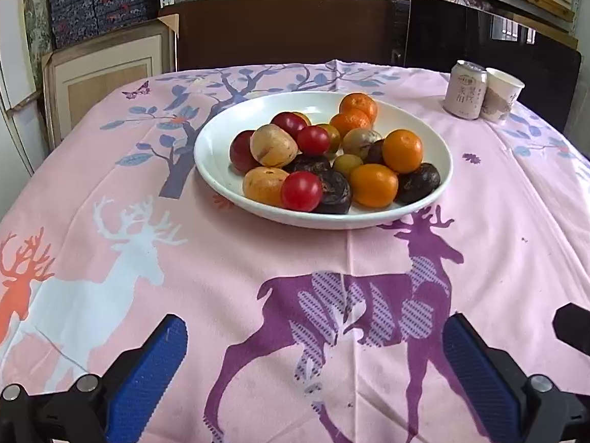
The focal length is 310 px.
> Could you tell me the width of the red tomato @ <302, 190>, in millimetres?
29 millimetres or so.
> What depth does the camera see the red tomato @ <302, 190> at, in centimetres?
About 21.6 centimetres from the camera.
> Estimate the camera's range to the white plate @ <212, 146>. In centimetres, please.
I'd say 29.6 centimetres.
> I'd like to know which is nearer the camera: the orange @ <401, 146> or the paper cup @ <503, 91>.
The closer one is the orange.
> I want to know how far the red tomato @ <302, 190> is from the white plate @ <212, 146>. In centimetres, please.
~13.6 centimetres
